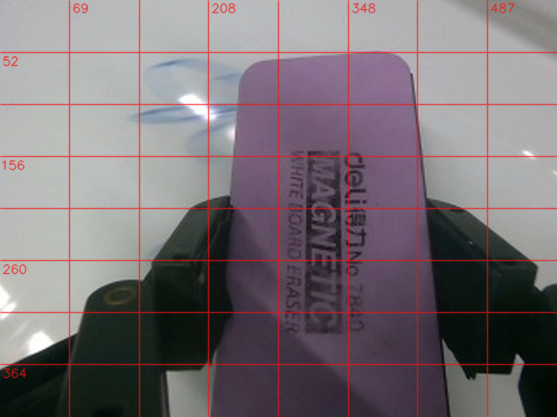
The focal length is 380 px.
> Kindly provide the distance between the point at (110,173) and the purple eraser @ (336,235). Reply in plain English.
Straight-line distance, the point at (110,173) to the purple eraser @ (336,235): 0.091 m.
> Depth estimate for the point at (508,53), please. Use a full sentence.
From the viewpoint of this photo, the point at (508,53) is 0.155 m away.
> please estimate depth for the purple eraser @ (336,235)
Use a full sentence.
From where the picture was taken, the purple eraser @ (336,235) is about 0.082 m away.
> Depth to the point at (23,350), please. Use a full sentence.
The distance from the camera to the point at (23,350) is 0.115 m.
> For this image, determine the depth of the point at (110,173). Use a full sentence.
The picture puts the point at (110,173) at a depth of 0.134 m.
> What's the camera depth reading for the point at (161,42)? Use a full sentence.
The depth of the point at (161,42) is 0.154 m.
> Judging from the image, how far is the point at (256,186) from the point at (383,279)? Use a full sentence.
Going straight from the point at (256,186) to the point at (383,279) covers 0.035 m.
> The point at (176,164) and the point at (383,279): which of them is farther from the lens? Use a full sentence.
Of the point at (176,164) and the point at (383,279), the more distant from the viewpoint is the point at (176,164).
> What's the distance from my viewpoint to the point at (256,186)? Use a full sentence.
The camera sees the point at (256,186) at a depth of 0.089 m.
